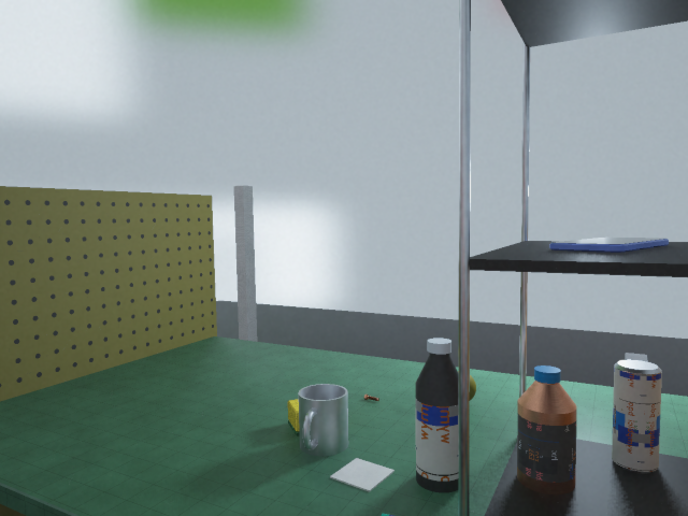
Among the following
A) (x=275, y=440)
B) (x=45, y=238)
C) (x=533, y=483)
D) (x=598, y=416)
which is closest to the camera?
(x=533, y=483)

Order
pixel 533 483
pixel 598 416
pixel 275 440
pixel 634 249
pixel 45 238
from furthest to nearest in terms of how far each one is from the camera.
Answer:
pixel 45 238 → pixel 598 416 → pixel 275 440 → pixel 533 483 → pixel 634 249

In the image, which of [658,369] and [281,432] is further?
[281,432]

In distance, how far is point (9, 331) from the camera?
976 mm

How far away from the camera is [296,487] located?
2.095ft

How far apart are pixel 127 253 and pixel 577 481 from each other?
103.7cm

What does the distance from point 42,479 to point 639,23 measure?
97.5 centimetres

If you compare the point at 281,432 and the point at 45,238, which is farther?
the point at 45,238

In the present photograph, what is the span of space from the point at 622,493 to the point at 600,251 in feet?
0.997

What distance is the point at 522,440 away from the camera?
613 millimetres

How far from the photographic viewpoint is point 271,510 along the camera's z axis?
1.935 ft

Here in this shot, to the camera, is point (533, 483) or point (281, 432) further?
point (281, 432)

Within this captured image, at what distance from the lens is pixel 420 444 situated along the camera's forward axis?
2.070 ft

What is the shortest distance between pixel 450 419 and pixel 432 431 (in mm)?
27

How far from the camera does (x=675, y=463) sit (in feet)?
2.171

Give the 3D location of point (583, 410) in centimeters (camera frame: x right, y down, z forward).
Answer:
(41.4, 26.3, 87.4)

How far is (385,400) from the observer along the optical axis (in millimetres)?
937

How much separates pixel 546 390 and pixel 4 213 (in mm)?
990

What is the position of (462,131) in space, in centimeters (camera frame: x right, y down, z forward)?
(10.4, -11.1, 44.4)

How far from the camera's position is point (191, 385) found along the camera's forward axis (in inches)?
40.96

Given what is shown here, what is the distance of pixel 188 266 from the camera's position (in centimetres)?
138.2

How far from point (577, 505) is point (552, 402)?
11.4cm

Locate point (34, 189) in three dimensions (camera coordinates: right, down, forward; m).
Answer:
(-0.620, -0.137, 1.013)
